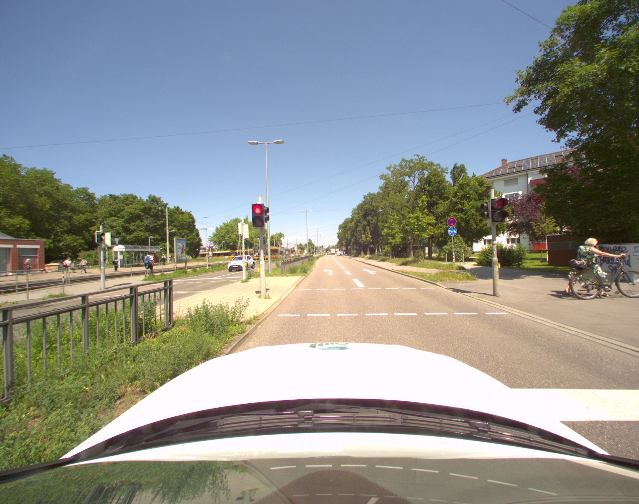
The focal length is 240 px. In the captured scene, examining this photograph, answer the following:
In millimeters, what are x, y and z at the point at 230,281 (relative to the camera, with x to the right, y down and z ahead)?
(-5230, 1707, 14509)

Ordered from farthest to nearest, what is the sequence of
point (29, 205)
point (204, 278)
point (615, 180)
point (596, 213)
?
point (29, 205), point (204, 278), point (596, 213), point (615, 180)

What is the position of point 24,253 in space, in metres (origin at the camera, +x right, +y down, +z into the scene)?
(-27.72, 0.11, 23.73)

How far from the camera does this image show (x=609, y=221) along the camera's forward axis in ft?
33.0

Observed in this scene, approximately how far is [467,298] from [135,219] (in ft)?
210

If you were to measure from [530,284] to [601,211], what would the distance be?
212 inches

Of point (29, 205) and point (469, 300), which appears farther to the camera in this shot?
point (29, 205)

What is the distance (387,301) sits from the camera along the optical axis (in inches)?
284

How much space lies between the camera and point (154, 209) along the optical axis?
56819 millimetres

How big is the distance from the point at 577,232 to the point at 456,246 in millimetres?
14427

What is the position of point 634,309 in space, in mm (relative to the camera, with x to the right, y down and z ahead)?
(6979, 1253, 5201)

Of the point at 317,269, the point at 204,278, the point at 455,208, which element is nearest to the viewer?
the point at 204,278

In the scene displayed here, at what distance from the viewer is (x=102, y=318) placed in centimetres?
385

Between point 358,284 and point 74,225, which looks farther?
point 74,225

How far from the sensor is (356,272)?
17.6m

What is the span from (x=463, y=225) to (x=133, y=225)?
5966cm

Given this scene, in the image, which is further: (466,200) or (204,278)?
(466,200)

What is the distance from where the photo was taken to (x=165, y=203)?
56785 mm

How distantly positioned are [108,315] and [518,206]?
127 feet

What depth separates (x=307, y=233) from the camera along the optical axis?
4207cm

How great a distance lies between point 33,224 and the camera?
51.9m

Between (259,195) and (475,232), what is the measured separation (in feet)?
90.9

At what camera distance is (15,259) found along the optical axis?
75.0 ft
